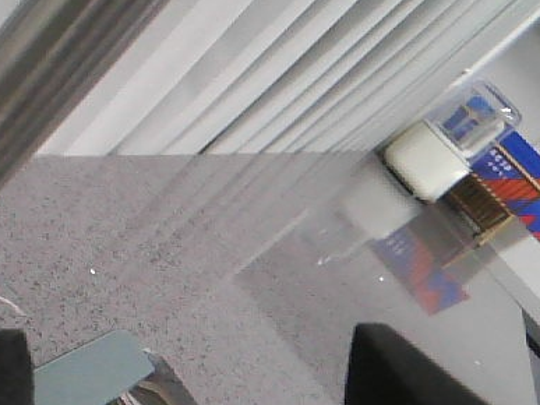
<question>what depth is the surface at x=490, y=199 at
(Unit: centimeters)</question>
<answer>234</answer>
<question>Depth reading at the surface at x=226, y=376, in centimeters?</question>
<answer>53</answer>
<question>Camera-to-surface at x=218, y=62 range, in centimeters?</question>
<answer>62</answer>
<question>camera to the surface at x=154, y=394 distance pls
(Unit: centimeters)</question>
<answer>45</answer>
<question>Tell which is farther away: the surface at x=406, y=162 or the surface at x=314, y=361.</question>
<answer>surface at x=406, y=162</answer>
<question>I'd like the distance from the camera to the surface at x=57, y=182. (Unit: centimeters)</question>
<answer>53</answer>
